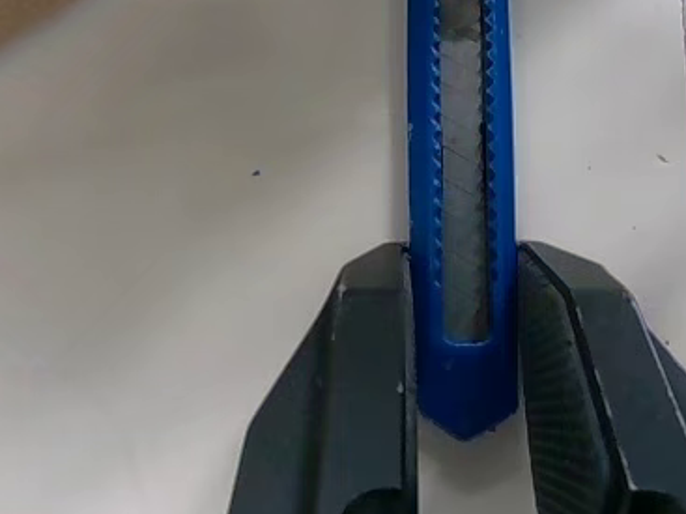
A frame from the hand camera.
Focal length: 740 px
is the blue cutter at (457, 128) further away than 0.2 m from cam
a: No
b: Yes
a
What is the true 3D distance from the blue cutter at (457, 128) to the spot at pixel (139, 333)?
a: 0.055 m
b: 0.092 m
a
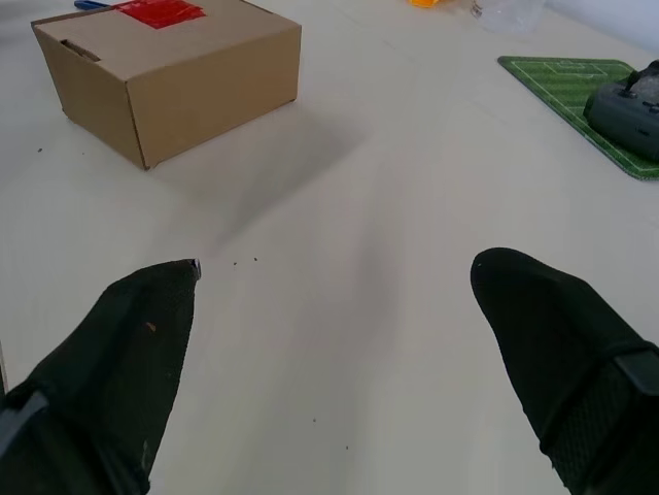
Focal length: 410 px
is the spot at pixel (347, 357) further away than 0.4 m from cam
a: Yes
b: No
b
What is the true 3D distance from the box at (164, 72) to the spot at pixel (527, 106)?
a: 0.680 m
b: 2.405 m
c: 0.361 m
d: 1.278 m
c
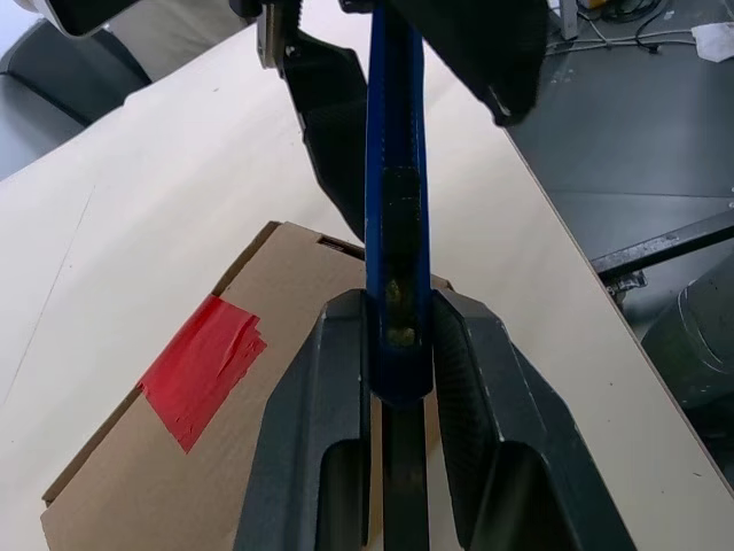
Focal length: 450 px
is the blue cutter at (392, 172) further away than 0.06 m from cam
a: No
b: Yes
b
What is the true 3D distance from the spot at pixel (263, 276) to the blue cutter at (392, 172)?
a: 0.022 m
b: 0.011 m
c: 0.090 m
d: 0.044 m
c
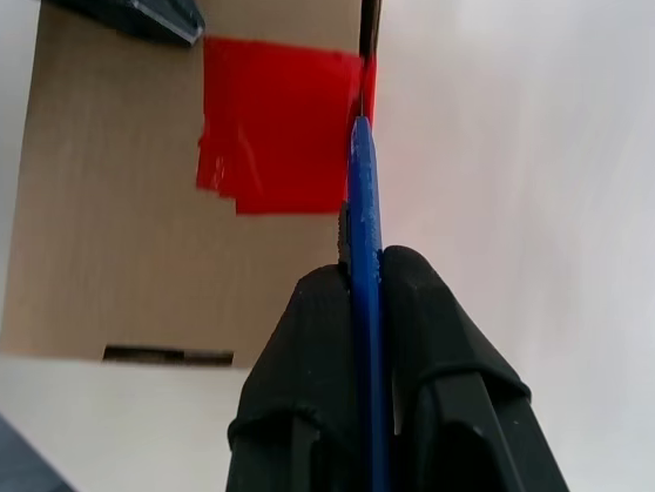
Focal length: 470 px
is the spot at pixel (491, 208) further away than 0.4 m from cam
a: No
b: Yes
a
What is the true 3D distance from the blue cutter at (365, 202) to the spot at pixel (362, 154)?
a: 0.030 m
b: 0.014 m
b
